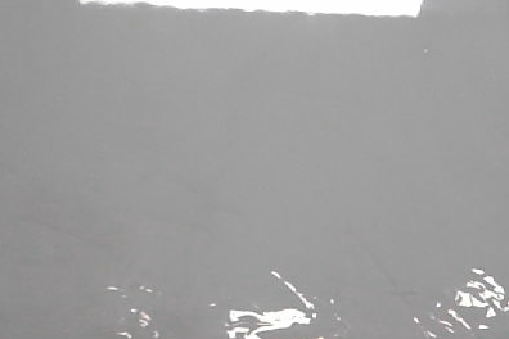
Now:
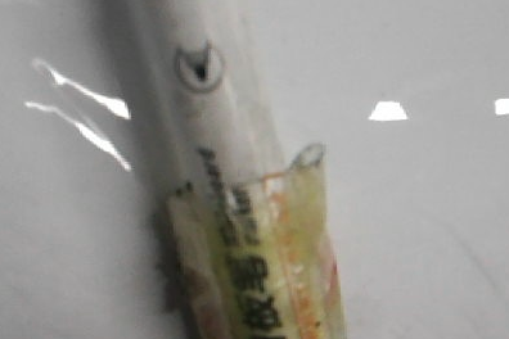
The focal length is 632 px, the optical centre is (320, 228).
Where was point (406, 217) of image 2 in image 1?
[508, 299]
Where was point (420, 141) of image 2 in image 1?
[508, 260]
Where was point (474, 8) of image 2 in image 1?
out of view
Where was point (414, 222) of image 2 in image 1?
out of view
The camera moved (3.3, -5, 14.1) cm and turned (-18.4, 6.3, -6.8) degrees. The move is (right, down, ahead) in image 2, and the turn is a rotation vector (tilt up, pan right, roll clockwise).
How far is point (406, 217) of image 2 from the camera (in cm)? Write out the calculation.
Same point in image 1: (508, 299)
Lens distortion: small
Without the rotation = (508, 299) rotated by (18.4, -6.3, 6.8) degrees = (438, 112)
Shift in y = 112 - 217 = -105 px
Pixels from centre = 112 - 228 = -116 px
Depth = (focal length × move down - pixels from centre × move ahead) / shift = (632 × (-5) - (-116) × 14.1) / (-105) = (-3160 - (-1635.6)) / (-105) = -1524.4 / (-105) = 14.5 cm
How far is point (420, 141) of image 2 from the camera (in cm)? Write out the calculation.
Same point in image 1: (508, 260)
Lens distortion: small
Without the rotation = (508, 260) rotated by (18.4, -6.3, 6.8) degrees = (446, 73)
Shift in y = 73 - 141 = -68 px
Pixels from centre = 73 - 228 = -155 px
Depth = (focal length × move down - pixels from centre × move ahead) / shift = (632 × (-5) - (-155) × 14.1) / (-68) = (-3160 - (-2185.5)) / (-68) = -974.5 / (-68) = 14.3 cm
